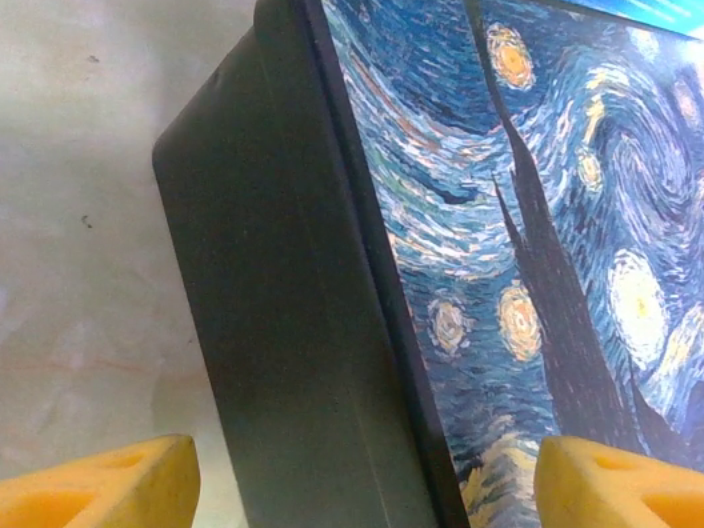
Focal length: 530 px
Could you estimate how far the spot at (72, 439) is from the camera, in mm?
128mm
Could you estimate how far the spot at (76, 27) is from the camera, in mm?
148mm
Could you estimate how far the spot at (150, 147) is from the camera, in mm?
154mm
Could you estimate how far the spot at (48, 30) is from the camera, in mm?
143mm
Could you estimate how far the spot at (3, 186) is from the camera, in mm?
130mm
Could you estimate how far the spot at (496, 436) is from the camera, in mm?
95mm
